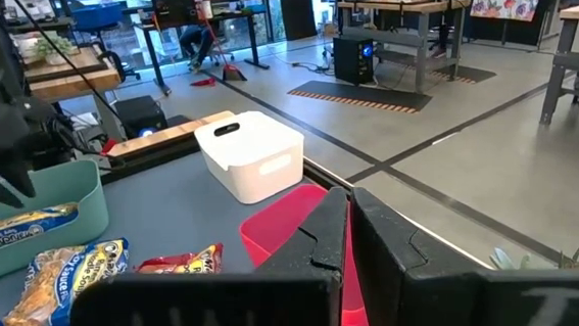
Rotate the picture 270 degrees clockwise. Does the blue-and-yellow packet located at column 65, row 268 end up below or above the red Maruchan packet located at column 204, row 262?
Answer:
Below
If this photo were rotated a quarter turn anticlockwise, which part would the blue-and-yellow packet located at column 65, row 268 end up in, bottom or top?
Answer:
Bottom
